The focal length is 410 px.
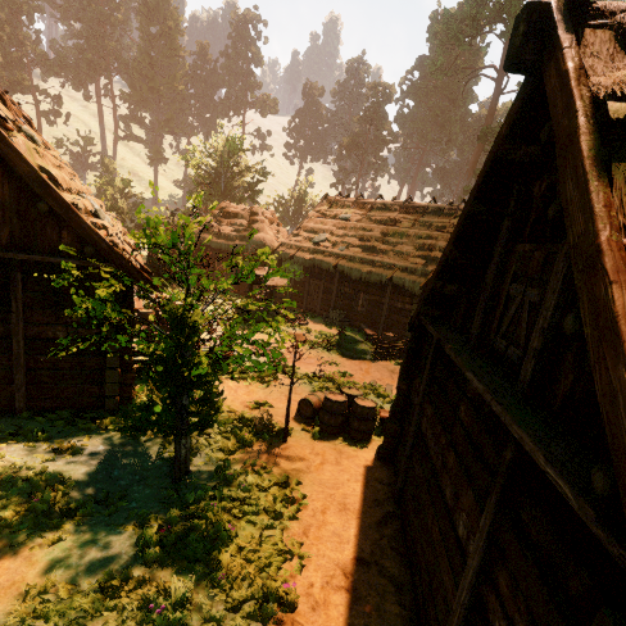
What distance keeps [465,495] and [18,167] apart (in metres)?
9.80

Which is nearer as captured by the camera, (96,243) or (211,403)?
(211,403)

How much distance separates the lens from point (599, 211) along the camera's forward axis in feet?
10.2

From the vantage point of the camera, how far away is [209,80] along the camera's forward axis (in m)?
68.4

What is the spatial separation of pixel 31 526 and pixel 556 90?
8.98 metres

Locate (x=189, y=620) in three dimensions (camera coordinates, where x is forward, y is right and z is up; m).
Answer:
(5.01, -1.63, -4.06)

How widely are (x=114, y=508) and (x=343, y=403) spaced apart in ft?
19.2

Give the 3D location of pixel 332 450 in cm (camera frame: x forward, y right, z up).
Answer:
(1001, 49, -348)

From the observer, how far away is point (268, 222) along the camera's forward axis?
31.3m

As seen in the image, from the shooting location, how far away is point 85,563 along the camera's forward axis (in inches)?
220

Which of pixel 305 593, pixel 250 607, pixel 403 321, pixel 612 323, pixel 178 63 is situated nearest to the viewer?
pixel 612 323

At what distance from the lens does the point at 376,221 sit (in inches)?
1070

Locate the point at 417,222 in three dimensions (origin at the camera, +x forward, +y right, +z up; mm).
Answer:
(25245, 6173, 5238)

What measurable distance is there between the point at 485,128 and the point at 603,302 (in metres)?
55.2

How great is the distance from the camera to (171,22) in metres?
60.5

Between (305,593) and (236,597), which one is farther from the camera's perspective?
(305,593)

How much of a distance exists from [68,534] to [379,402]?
9.54 meters

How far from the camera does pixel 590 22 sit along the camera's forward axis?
15.1 ft

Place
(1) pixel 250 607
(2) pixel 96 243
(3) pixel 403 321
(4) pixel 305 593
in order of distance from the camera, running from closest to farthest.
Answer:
(1) pixel 250 607
(4) pixel 305 593
(2) pixel 96 243
(3) pixel 403 321

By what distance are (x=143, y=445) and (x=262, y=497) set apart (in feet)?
10.2

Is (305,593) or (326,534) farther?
(326,534)

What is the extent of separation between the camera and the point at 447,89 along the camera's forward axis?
206ft

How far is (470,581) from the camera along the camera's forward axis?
4.03m
